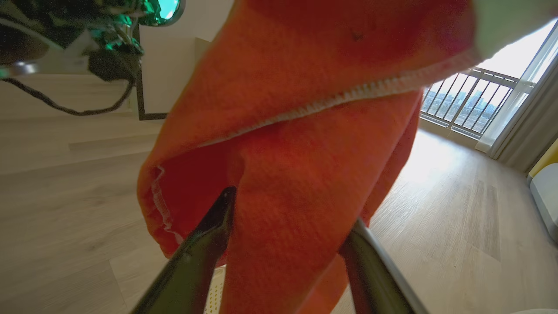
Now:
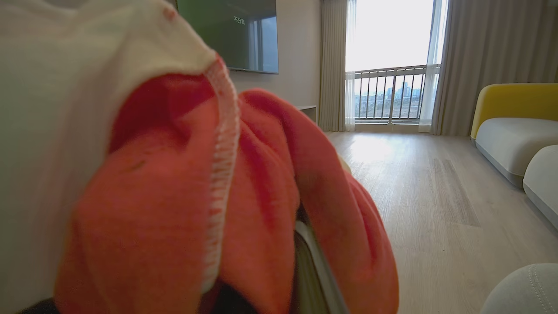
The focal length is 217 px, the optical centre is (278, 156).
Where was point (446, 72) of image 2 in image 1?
[537, 96]
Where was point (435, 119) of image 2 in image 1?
[499, 142]
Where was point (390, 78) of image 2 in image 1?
[472, 80]
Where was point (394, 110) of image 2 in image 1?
[459, 117]
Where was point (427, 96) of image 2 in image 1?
[503, 114]
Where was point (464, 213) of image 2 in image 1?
[489, 243]
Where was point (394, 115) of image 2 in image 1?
[457, 121]
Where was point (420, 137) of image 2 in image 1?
[474, 153]
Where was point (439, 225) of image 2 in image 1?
[459, 243]
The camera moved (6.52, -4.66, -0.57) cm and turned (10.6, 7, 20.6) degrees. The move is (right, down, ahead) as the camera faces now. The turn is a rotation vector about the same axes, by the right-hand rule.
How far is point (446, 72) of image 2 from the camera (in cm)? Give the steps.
Match in image 1: (537, 96)
Lens distortion: too large to triangulate
Depth by eye ≈ 263.0 cm
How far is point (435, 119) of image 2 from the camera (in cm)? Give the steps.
Match in image 1: (499, 142)
Lens distortion: too large to triangulate
Depth by eye ≈ 280.4 cm
